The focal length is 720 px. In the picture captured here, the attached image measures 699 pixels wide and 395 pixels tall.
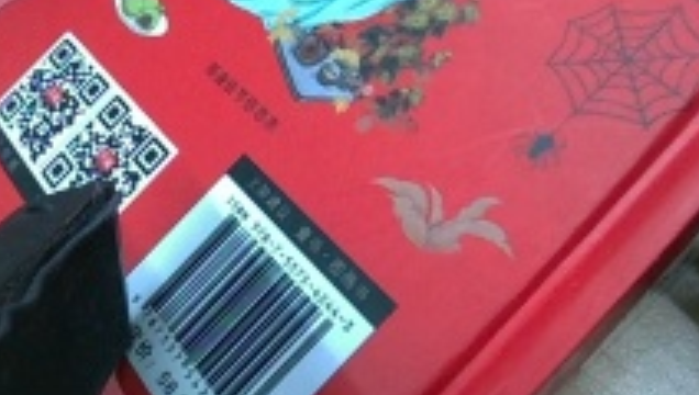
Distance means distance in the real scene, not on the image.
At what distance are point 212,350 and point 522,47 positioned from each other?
5.5 centimetres

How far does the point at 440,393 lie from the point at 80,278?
0.042m

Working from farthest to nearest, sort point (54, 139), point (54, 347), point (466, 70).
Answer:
point (54, 139) → point (466, 70) → point (54, 347)

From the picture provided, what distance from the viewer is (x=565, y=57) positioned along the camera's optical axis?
0.296 feet

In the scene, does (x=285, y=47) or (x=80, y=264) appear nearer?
(x=80, y=264)

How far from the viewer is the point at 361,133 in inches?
3.76

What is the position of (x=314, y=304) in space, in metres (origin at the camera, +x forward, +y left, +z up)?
(0.088, 0.004, -0.013)

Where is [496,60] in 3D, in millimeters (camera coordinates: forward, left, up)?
(93, -19, 18)

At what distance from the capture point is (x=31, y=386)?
69 mm

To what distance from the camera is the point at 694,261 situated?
0.106 m

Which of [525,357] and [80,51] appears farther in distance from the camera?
[80,51]

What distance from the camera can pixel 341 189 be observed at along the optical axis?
0.305 ft

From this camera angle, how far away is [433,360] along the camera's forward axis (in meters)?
0.081

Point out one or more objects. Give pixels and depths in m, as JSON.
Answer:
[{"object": "barcode", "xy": [252, 307], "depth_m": 0.091}, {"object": "qr code", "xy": [74, 133], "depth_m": 0.117}]

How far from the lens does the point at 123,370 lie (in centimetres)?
9.3

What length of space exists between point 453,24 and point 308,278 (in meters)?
0.040

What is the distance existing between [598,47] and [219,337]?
60 millimetres

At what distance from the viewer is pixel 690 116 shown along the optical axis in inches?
3.22
